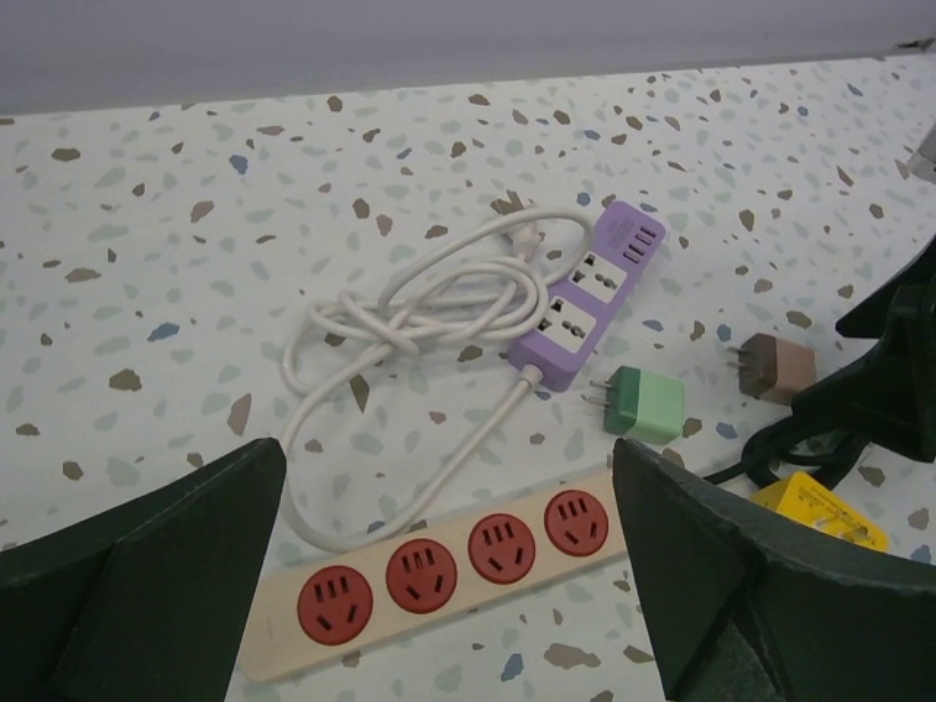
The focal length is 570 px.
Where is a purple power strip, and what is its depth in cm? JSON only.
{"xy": [587, 299], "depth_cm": 39.0}
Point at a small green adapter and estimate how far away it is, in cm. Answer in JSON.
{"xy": [641, 402], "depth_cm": 36.3}
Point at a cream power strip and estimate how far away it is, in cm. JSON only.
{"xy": [340, 606], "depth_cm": 27.8}
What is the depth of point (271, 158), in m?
0.447
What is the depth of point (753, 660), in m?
0.076
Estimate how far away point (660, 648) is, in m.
0.112
